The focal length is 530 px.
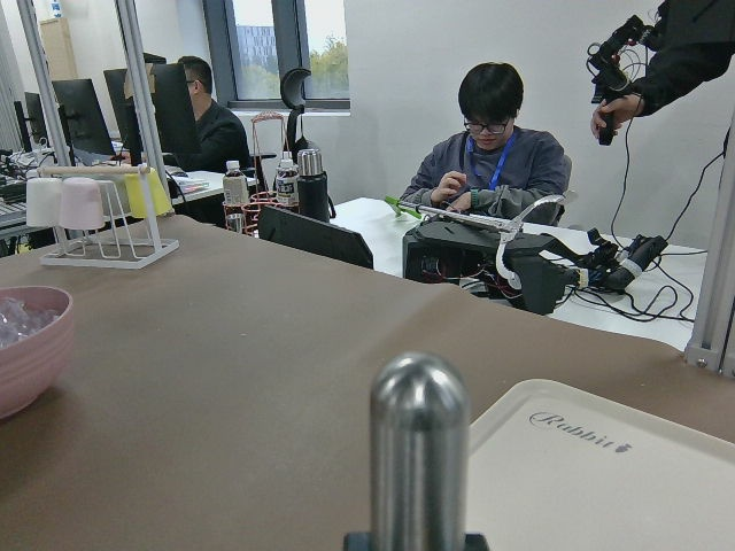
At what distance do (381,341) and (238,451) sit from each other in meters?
0.236

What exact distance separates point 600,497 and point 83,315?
72.5cm

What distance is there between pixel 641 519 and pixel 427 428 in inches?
14.95

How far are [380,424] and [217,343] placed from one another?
0.618m

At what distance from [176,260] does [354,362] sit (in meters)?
0.534

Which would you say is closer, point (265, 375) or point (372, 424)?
point (372, 424)

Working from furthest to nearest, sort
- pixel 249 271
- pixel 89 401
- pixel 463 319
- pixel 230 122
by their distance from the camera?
1. pixel 230 122
2. pixel 249 271
3. pixel 463 319
4. pixel 89 401

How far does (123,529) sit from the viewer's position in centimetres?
41.0

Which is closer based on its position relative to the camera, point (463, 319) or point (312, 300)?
point (463, 319)

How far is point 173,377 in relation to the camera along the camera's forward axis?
2.015 ft

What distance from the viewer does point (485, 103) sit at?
1.732 m

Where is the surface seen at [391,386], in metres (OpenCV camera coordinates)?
(0.004, 0.021, 0.101)

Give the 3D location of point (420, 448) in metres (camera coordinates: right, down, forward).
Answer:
(0.009, 0.032, 0.097)

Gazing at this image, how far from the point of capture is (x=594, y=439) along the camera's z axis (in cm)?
47.2

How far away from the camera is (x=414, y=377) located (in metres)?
0.100

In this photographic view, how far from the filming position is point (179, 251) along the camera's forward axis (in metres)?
1.049

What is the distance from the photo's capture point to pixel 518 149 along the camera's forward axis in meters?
1.814

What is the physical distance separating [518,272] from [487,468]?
469 mm

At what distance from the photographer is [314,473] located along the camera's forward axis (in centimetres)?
45.5

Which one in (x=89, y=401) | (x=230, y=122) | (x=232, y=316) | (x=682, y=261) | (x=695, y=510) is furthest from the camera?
(x=230, y=122)

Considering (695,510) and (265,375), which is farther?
(265,375)

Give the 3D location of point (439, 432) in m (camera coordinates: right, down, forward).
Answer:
(0.013, 0.029, 0.097)

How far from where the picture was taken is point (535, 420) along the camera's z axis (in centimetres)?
50.0
